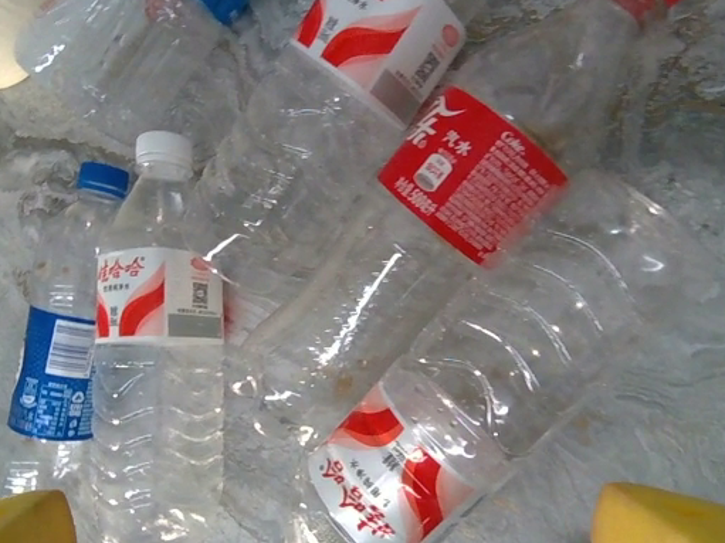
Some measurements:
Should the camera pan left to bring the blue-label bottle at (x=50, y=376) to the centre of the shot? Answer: yes
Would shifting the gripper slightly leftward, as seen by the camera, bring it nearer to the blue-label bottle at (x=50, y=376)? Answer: yes
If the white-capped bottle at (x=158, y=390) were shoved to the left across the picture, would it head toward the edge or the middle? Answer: the edge
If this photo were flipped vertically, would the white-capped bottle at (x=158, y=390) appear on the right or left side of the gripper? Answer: left
